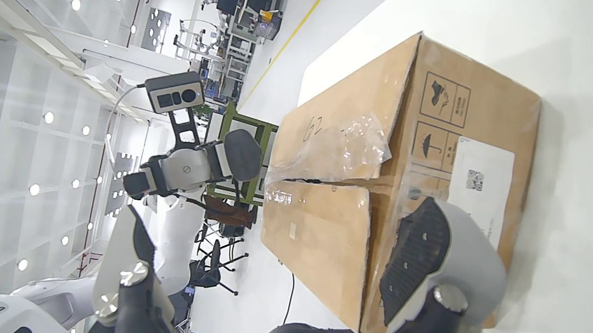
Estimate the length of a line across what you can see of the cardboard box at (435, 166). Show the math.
True size ≈ 33.4 cm
Edge pixels: (283, 263), (540, 101)
Apparent size = sqrt((540 - 283)^2 + (263 - 101)^2) = 304 px
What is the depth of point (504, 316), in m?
0.241
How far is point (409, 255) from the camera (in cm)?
8.5
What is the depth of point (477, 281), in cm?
7.0
